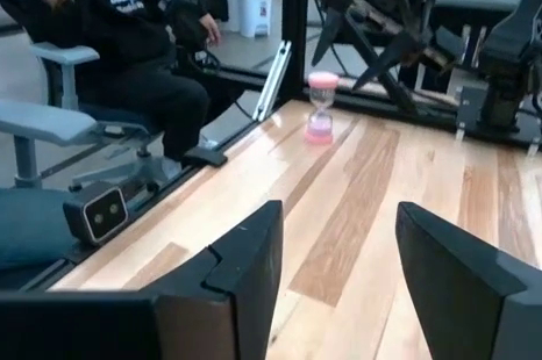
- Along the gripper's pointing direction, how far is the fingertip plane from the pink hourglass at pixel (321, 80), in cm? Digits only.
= 44.1
